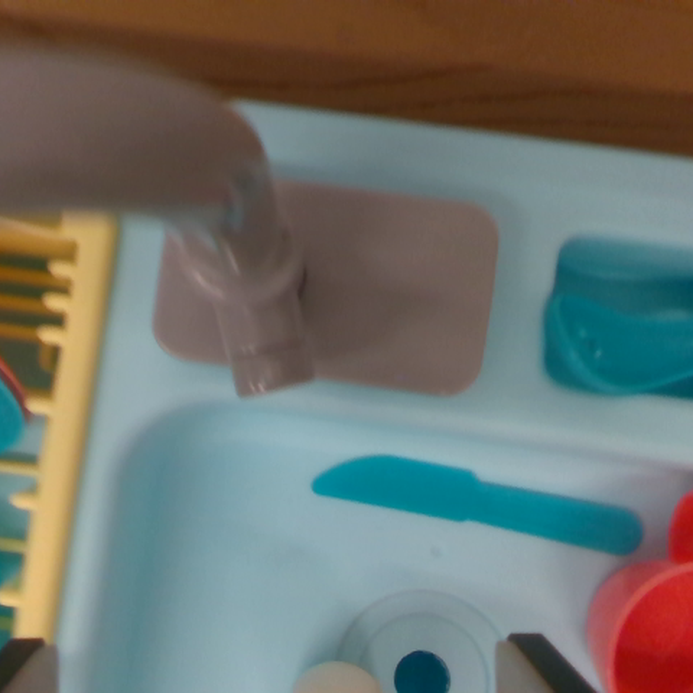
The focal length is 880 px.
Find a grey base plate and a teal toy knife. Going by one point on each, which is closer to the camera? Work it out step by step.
Grey base plate: at (389, 289), depth: about 21.9 cm
Teal toy knife: at (474, 507), depth: about 29.2 cm
Compare the depths: 21.9 < 29.2
Closer: grey base plate
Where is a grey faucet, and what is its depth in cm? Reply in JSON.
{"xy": [253, 312], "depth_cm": 18.1}
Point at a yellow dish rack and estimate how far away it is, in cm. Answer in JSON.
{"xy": [78, 361], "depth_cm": 22.9}
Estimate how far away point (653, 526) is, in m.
0.288
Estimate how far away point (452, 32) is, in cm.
34.1
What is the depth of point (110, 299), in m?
0.233
